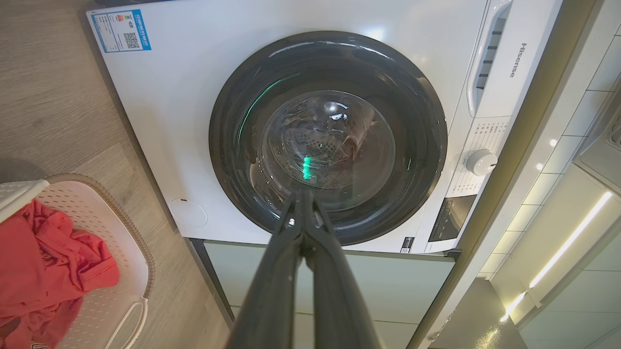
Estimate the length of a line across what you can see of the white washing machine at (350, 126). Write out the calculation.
Physical size ≈ 79.2 cm
Opposite edges: (132, 126), (511, 126)
Size in the image = 511 - 132 = 379 px
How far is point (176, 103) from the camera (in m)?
0.489
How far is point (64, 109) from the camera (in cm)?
41.9
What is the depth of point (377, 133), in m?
0.476
